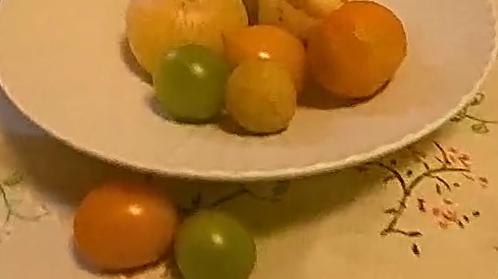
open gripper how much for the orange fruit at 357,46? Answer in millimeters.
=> 39 millimeters
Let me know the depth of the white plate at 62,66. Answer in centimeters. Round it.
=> 28 centimeters
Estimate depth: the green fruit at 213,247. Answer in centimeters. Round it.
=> 22 centimeters
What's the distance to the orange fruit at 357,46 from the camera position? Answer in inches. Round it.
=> 10 inches
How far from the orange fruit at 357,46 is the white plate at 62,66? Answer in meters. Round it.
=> 0.12 meters
